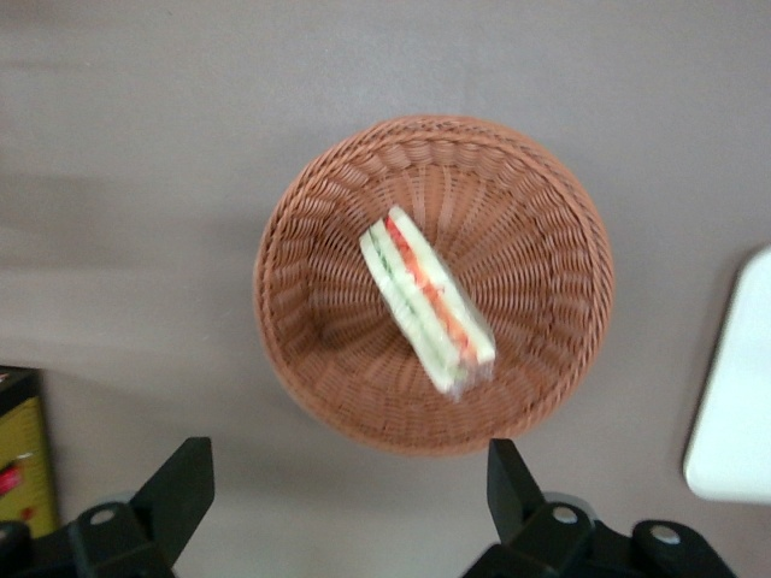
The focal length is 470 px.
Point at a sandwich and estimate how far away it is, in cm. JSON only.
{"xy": [428, 301], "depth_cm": 34.3}
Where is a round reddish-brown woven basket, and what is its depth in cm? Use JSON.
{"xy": [316, 361], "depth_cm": 43.4}
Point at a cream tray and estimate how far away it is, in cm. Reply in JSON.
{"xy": [735, 416], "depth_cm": 46.4}
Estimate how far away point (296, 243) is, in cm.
39.5
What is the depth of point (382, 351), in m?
0.44
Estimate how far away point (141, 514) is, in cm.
11.2
